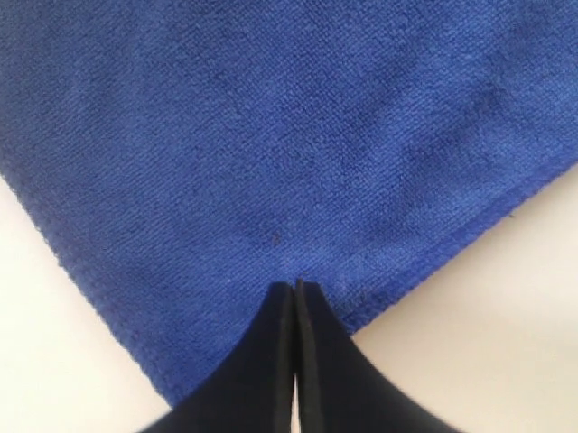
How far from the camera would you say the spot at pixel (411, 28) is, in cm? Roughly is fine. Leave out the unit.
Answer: 13
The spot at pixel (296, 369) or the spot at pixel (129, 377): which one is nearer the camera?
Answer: spot at pixel (296, 369)
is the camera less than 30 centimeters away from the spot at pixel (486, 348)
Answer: yes
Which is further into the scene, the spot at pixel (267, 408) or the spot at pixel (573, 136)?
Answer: spot at pixel (573, 136)
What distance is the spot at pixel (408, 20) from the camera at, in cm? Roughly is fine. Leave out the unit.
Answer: 13
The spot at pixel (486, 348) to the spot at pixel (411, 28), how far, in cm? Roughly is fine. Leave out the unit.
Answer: 10
